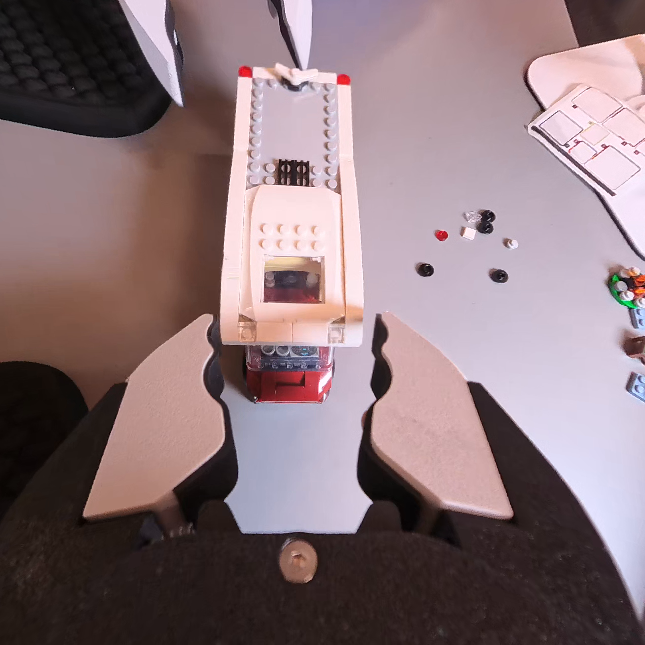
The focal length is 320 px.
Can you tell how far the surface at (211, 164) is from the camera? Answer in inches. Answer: Its depth is about 10.1 in.
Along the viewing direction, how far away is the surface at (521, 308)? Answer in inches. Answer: It's roughly 9.9 in from the lens.
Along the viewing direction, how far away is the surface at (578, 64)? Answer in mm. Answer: About 331 mm from the camera.
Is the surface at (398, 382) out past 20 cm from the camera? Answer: no
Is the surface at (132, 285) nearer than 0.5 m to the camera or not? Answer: yes
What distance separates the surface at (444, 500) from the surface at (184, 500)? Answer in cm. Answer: Around 5.1 cm.
